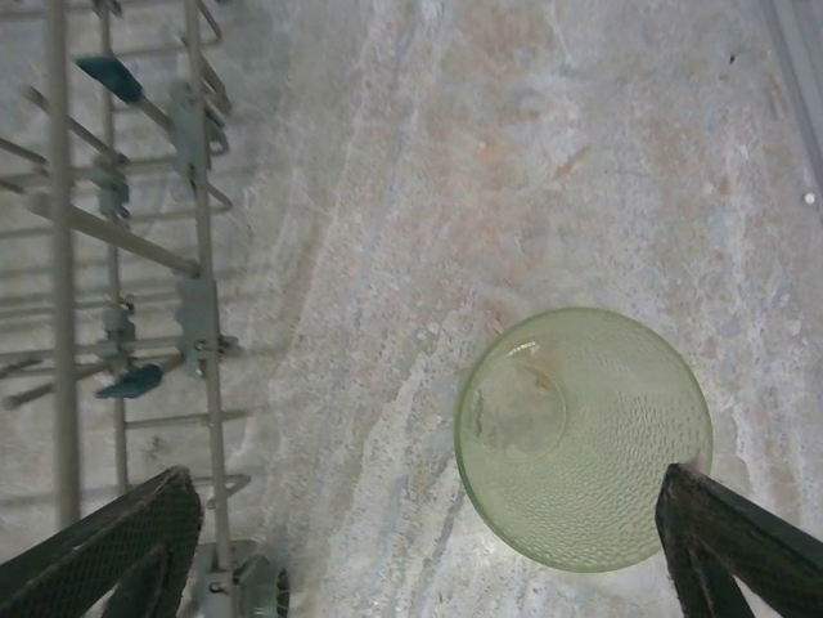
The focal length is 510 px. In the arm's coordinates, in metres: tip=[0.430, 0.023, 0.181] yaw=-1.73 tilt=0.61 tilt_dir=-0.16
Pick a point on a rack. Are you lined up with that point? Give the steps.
Rack: pixel (189, 121)
Spot straight below the gripper: (425, 426)
Offset right in the image ≈ -0.093 m
Offset up in the image ≈ 0.124 m
Image right, in the arm's axes = (cos(yaw), sin(yaw)) = (cos(-1.73), sin(-1.73)) = (-0.159, -0.987)
Image up, in the arm's axes = (-sin(yaw), cos(yaw)) = (0.987, -0.159)
Move = offset right × image right + offset up × image up = -0.093 × (-0.159, -0.987) + 0.124 × (0.987, -0.159) = (0.137, 0.072) m
Target = tip + move = (0.430, 0.023) + (0.137, 0.072) = (0.567, 0.095) m
Length of the move = √(0.137² + 0.072²) = 0.155 m
Lined up (within 0.02 m)? 0.155 ≥ 0.02, so no
